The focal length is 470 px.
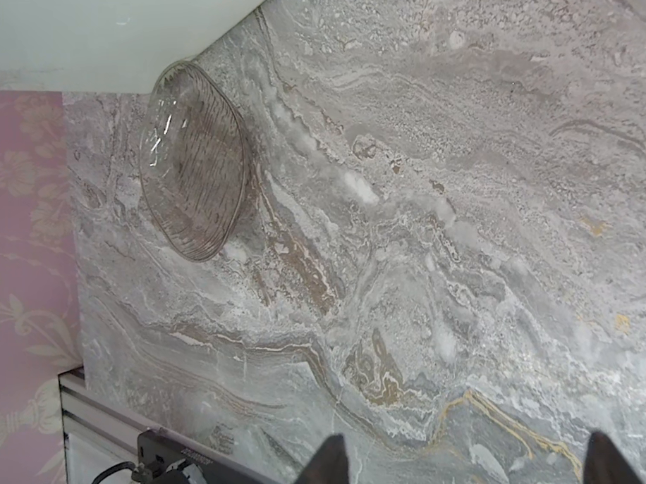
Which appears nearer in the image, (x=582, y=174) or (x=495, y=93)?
(x=582, y=174)

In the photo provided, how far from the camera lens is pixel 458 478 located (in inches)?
11.90

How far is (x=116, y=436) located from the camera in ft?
2.149

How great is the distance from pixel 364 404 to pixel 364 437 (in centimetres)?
2.3

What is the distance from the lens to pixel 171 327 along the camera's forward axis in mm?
535

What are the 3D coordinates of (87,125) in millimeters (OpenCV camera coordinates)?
(-245, -125, 613)

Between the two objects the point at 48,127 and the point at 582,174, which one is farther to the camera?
the point at 48,127

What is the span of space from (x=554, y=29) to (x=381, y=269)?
0.589ft

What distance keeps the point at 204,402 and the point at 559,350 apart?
0.361m

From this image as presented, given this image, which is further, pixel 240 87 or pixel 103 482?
pixel 103 482

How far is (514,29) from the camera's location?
23.1 centimetres

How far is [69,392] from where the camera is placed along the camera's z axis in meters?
0.738

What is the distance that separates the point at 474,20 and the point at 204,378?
15.33 inches

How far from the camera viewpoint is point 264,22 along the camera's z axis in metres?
0.379

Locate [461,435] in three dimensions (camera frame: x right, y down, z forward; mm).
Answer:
(88, 112, 295)

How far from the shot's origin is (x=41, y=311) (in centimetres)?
73.6

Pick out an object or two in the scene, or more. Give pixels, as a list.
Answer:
- clear glass plate (197,163)

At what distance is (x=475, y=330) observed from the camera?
277 mm
